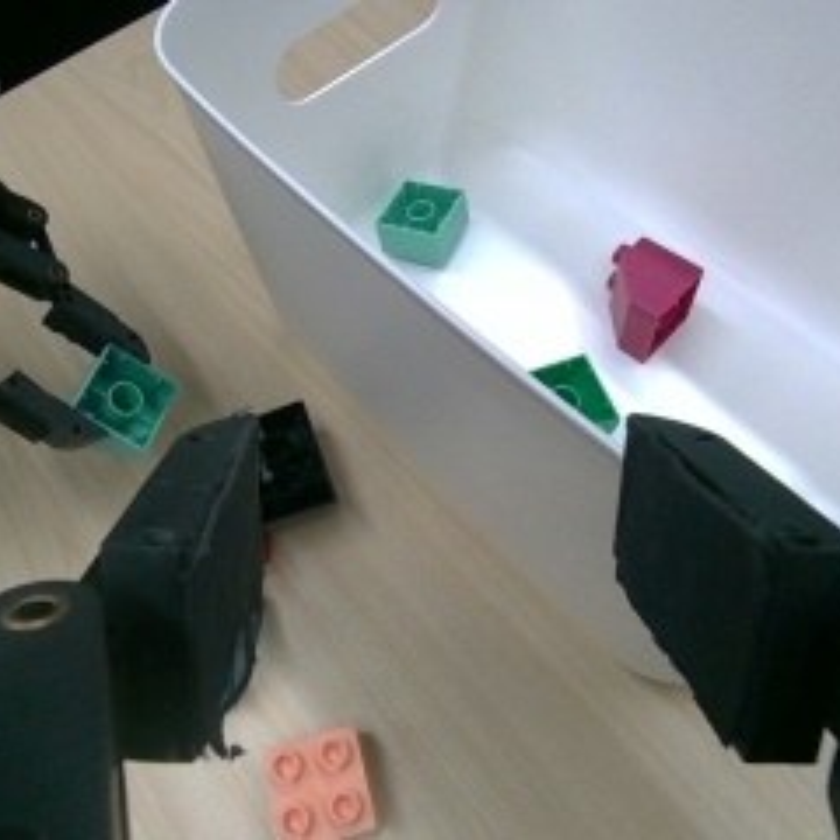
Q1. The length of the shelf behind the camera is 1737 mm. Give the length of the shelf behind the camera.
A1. The shelf behind the camera is 1737 mm long.

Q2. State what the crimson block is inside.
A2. A white bin.

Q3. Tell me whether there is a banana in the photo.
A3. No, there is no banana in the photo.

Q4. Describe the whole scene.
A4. Black gripper jaws frame a light wooden surface with a white bin on it, which has a few toy bricks inside. A salmon-coloured brick and a black brick lie outside the bin. At the left, another black gripper holds a teal brick.

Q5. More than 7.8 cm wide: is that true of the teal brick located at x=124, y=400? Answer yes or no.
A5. no

